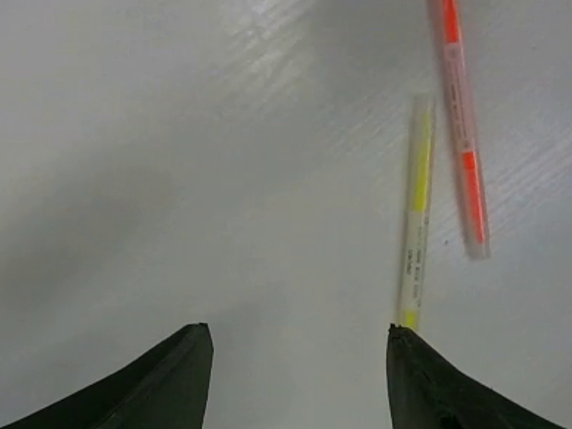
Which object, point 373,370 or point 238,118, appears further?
point 373,370

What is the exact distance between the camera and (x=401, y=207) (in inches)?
10.60

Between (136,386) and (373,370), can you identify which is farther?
(373,370)

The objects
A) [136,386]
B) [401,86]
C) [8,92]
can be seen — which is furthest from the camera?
[401,86]

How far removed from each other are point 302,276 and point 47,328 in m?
0.12

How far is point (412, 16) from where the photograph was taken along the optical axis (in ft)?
0.84

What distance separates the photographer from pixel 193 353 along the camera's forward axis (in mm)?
135

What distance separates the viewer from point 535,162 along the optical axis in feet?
0.90

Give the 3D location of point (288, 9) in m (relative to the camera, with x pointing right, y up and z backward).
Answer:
(0.001, 0.085, -0.249)

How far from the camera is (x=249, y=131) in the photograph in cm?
25.5

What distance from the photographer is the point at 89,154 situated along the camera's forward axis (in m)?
0.25

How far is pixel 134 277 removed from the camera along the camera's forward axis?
257 mm

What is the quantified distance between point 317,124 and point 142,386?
177mm

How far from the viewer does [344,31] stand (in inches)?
10.00

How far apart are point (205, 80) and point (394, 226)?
0.11 m

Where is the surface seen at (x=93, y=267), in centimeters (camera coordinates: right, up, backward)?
(-8.3, -2.3, -25.4)

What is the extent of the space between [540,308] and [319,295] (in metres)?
0.12

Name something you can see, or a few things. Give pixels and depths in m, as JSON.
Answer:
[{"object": "yellow pen", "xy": [414, 208], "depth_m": 0.270}, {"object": "pink pen", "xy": [457, 90], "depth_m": 0.262}]
